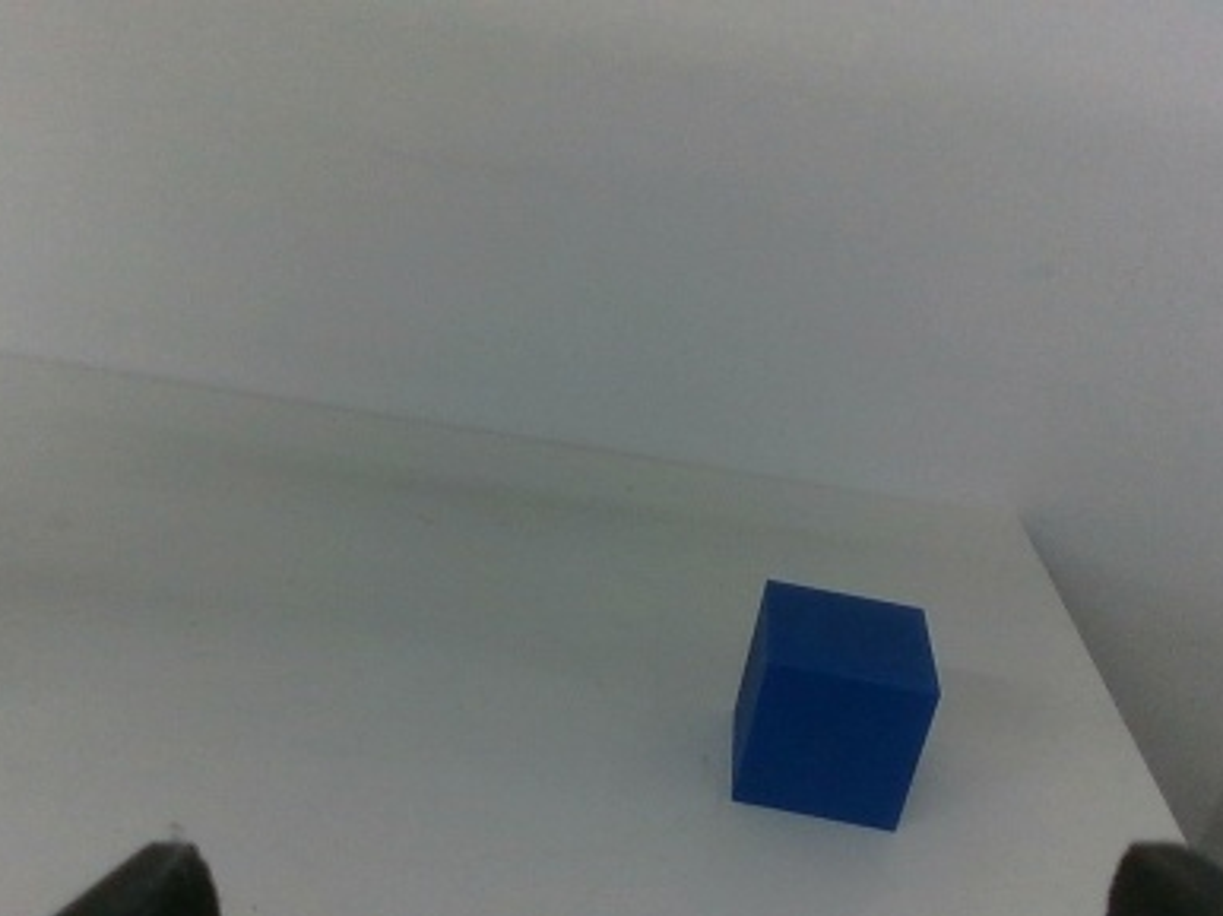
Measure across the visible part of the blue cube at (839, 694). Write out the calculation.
Physical span ≈ 6.6 cm
Endpoints: (815, 814), (859, 597)
Apparent span = √((859 − 815)² + (814 − 597)²) = 221 px
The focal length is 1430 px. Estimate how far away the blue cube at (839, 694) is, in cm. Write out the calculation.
Distance = focal length × physical span / apparent span = 1430 × 6.6 / 221 = 42.7 cm
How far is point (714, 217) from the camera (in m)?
0.599
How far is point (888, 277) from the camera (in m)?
0.609
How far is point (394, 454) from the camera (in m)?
0.603
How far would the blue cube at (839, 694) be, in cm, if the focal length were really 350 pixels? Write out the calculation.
Distance = focal length × physical span / apparent span = 350 × 6.6 / 221 = 10.5 cm
